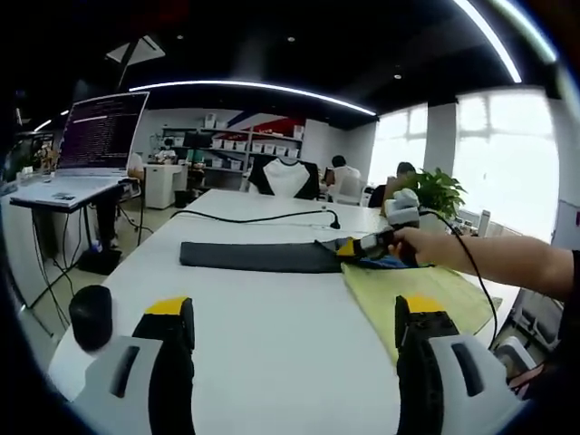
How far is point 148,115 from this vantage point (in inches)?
156.93

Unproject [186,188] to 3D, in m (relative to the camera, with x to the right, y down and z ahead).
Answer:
(-2.450, -0.577, 3.714)

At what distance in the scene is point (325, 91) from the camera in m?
3.44

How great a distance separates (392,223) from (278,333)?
273mm

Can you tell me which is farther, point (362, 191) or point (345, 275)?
point (362, 191)

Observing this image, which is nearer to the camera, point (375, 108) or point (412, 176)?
point (412, 176)

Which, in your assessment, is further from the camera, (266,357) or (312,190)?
(312,190)

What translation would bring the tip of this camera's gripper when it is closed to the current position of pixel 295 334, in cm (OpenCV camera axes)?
(0.2, 8.8, 6.5)

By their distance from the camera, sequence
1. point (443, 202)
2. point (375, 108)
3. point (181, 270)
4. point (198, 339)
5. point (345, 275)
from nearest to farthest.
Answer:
point (198, 339) → point (181, 270) → point (345, 275) → point (443, 202) → point (375, 108)

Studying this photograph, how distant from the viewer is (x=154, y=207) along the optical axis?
2.67 meters

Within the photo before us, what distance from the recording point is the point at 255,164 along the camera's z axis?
3.912 feet

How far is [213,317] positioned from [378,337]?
20.6cm

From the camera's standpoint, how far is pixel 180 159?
412.8 centimetres

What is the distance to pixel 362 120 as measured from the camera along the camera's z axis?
4544mm

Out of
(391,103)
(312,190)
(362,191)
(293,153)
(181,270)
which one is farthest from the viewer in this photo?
(293,153)

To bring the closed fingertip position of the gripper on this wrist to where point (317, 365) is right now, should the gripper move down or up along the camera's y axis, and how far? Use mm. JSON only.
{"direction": "down", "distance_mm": 102}

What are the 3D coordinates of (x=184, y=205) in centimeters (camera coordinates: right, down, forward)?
(-212.4, -18.2, 317.4)

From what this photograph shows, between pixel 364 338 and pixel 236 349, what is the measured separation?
150 mm

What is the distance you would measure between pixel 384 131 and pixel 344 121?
179.5cm

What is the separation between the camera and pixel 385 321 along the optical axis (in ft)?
0.72

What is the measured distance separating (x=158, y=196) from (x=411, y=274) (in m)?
3.54

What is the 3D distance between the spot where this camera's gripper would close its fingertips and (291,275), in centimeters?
20.5

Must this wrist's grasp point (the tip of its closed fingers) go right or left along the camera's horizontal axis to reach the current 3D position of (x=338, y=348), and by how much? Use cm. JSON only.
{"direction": "right", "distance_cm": 5.0}

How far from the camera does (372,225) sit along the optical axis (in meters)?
0.81

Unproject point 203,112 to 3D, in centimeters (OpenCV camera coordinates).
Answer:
(-269.1, -295.5, 447.7)

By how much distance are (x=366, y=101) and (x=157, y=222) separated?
14.863ft

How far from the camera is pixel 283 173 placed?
1.26m
